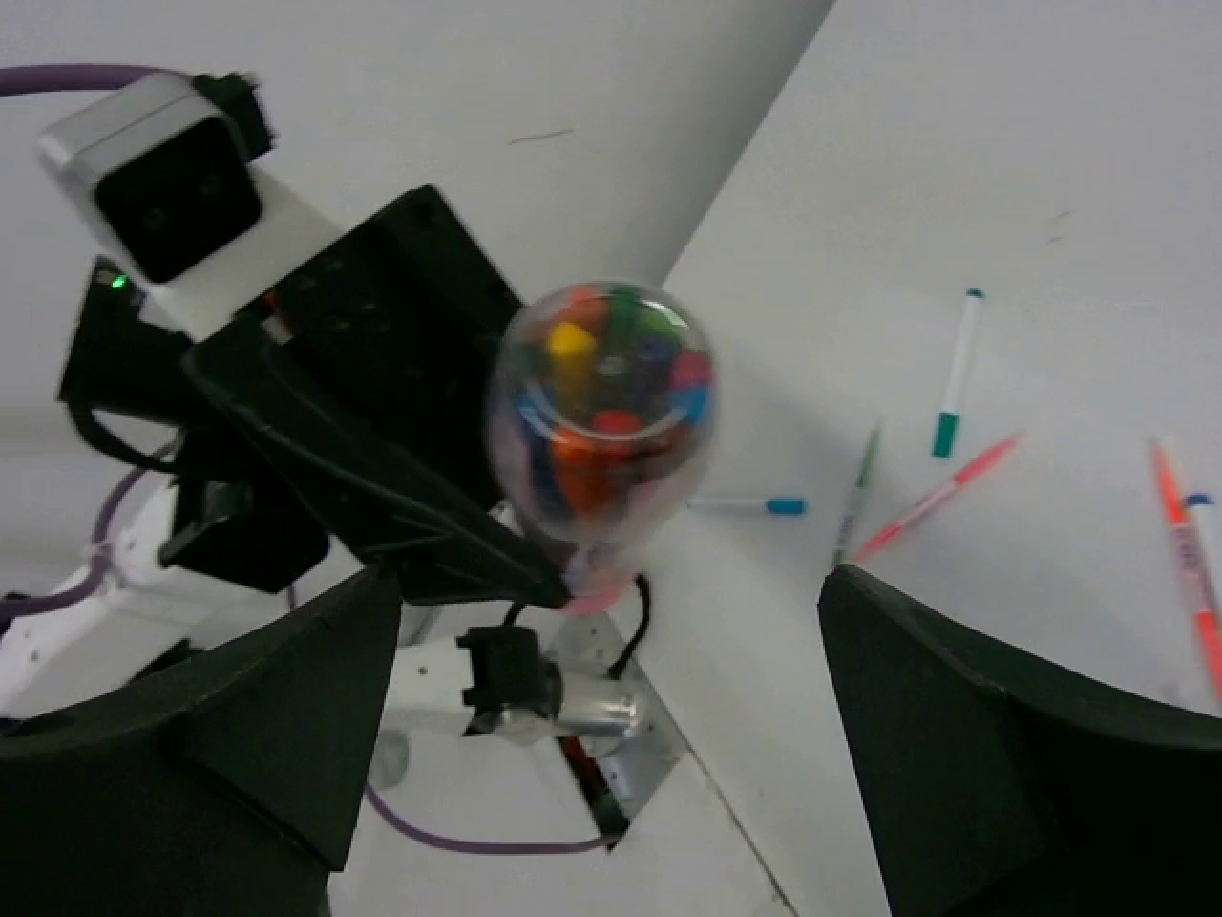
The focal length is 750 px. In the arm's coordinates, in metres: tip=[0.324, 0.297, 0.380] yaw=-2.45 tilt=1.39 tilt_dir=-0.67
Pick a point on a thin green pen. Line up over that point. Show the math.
Thin green pen: pixel (860, 491)
Spot straight below the gripper: (1163, 722)
Gap right in the picture ≈ -0.148 m
Gap up in the picture ≈ 0.179 m
Picture right, in the arm's axes = (cos(yaw), sin(yaw)) = (cos(-2.45), sin(-2.45)) = (-0.770, -0.638)
Picture up, in the arm's axes = (-sin(yaw), cos(yaw)) = (0.638, -0.770)
Move = gap right · picture right + gap up · picture up = -0.148 · (-0.770, -0.638) + 0.179 · (0.638, -0.770) = (0.228, -0.043) m
Goal = tip + move = (0.324, 0.297) + (0.228, -0.043) = (0.552, 0.254) m
Distance to move = √(0.228² + (-0.043)²) = 0.232 m
Already lined up (within 0.02 m)? 0.232 ≥ 0.02, so no
